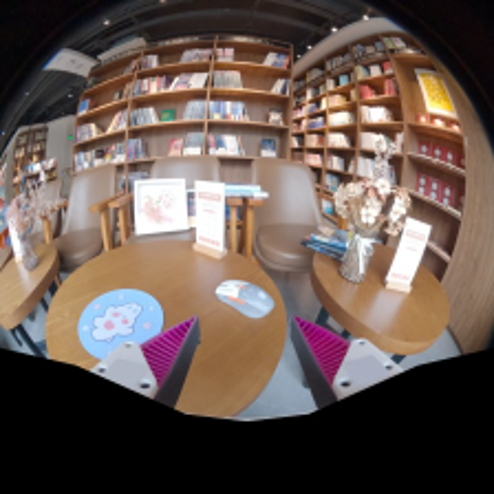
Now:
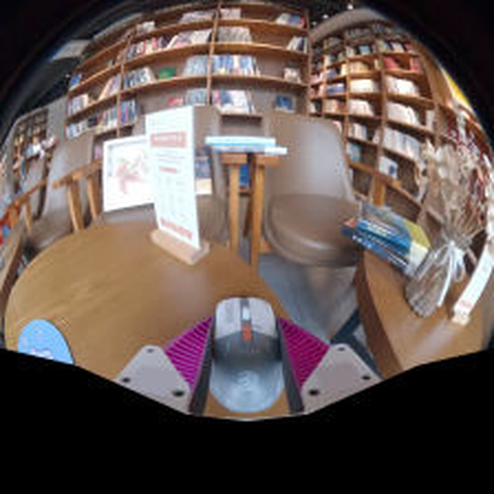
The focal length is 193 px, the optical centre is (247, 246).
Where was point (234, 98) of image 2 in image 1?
[227, 142]
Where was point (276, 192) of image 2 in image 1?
[262, 224]
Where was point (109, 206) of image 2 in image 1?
[138, 231]
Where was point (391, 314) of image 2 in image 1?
[327, 278]
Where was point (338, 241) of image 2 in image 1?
[305, 253]
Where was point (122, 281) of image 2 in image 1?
[182, 266]
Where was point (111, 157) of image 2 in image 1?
[140, 193]
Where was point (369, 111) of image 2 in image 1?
[345, 142]
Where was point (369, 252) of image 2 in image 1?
[318, 253]
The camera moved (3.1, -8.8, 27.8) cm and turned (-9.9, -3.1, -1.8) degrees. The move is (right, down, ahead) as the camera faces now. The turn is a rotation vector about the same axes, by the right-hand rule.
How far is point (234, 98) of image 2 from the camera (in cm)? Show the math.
Match in image 1: (227, 142)
Lens distortion: too large to triangulate
Estimated depth ≈ 126.4 cm
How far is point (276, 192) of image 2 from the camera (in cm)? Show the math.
Match in image 1: (262, 224)
Lens distortion: small
Without the rotation = (262, 224) rotated by (9.9, 3.1, 1.8) degrees = (275, 190)
Disparity in y = 190 - 192 = -2 px, too small to triangulate
Estimated depth ≈ 83.3 cm
